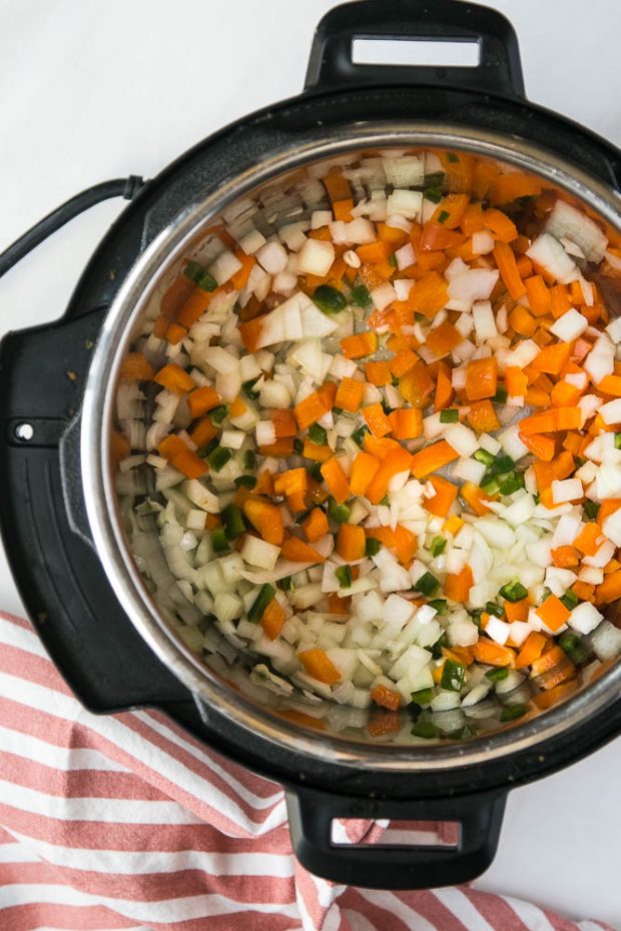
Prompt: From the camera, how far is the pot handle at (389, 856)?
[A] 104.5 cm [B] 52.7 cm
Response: B

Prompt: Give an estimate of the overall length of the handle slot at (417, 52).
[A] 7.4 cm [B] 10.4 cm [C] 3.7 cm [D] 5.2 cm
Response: D

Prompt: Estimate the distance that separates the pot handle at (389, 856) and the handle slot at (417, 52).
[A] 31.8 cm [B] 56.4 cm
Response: A

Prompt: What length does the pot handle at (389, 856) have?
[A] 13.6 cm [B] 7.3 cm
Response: B

